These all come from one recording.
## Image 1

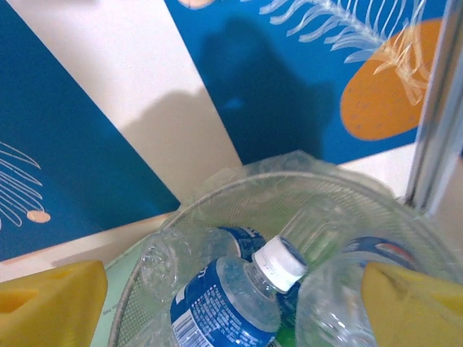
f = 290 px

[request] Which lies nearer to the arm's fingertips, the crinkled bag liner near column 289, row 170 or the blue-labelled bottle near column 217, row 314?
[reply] The blue-labelled bottle.
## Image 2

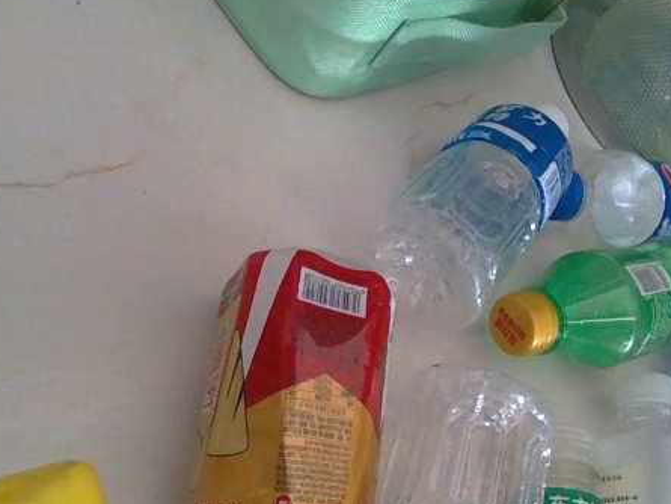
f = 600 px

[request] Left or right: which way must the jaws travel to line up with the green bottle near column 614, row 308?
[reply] Right.
